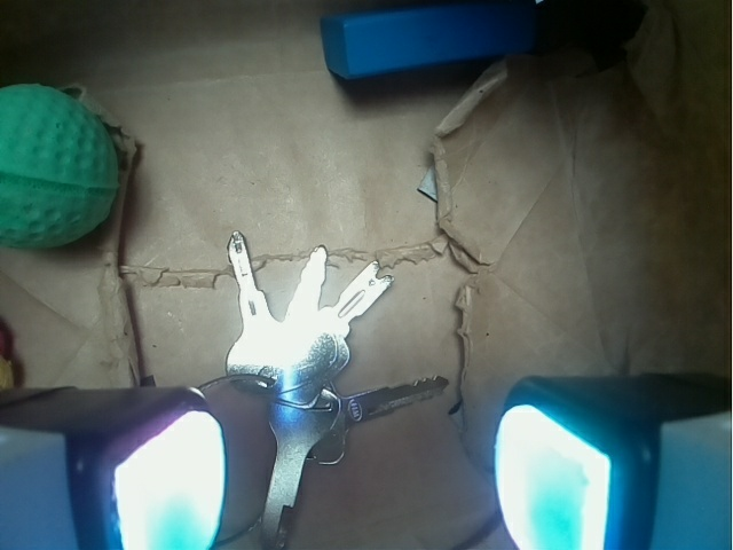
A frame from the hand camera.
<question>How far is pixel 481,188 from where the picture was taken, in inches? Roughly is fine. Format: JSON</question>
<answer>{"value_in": 5}</answer>
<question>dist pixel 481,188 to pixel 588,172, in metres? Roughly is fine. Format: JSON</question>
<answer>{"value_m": 0.04}</answer>
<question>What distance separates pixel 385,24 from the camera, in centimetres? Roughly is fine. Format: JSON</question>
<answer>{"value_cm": 10}</answer>
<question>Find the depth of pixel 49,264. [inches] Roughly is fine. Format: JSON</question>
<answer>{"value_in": 4}</answer>
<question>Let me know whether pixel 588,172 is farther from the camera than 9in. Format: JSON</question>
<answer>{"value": false}</answer>
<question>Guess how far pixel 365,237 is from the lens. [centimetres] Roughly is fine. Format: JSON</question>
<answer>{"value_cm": 12}</answer>
